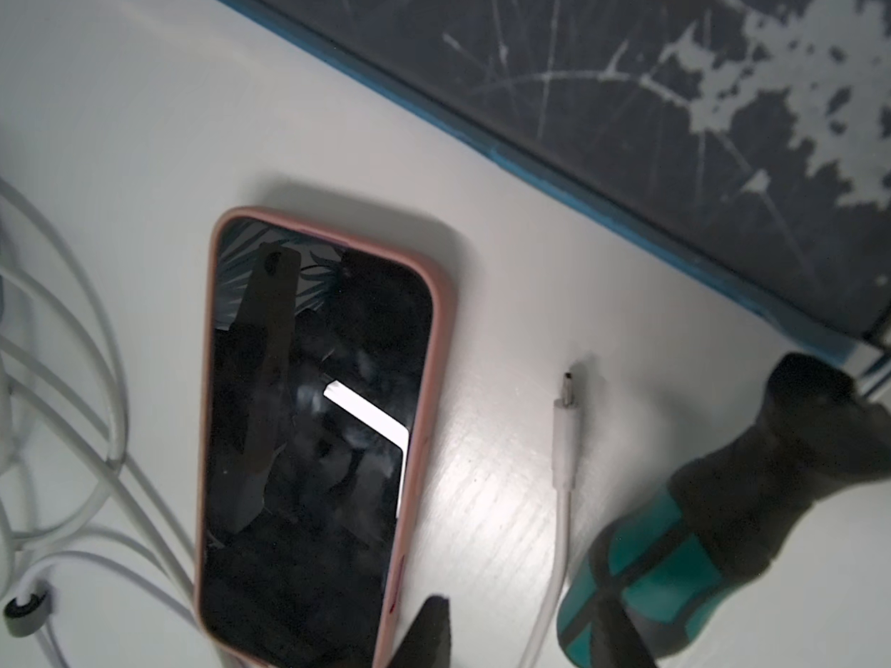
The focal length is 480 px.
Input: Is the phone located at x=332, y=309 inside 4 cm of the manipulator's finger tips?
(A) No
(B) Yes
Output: (A)
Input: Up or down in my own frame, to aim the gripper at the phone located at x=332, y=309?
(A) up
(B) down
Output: (A)
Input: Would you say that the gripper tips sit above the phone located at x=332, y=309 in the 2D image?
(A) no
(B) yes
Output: (A)
